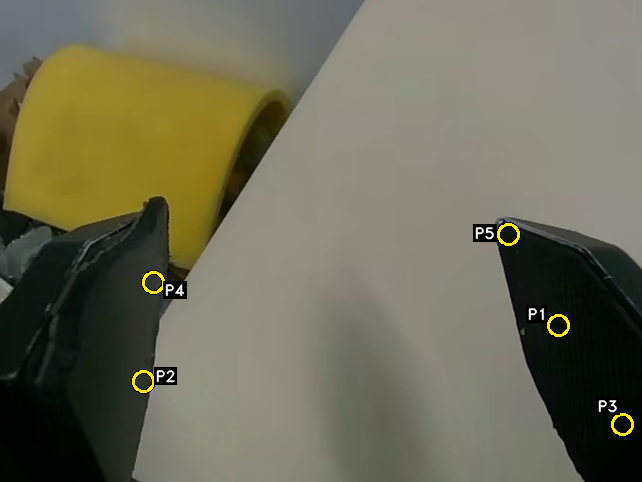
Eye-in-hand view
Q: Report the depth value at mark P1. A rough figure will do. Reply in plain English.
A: It's roughly 8cm from the lens.
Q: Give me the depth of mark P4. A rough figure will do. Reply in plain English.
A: Looks like 8cm.
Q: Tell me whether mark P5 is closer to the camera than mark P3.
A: No.
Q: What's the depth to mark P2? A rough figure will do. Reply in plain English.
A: Roughly 8cm.
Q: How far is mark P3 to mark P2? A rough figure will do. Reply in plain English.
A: They're about 7cm apart.
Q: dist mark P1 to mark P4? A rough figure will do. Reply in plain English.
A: Looks like 7cm.
